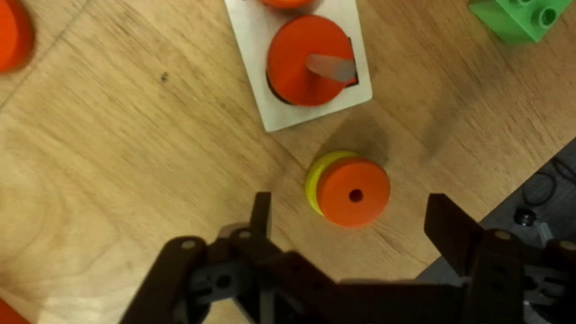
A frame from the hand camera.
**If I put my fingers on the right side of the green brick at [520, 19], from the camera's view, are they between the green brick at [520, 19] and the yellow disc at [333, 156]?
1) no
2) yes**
1

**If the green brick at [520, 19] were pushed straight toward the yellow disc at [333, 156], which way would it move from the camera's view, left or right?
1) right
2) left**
2

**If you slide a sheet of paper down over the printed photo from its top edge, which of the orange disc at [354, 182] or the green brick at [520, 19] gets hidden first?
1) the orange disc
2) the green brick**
2

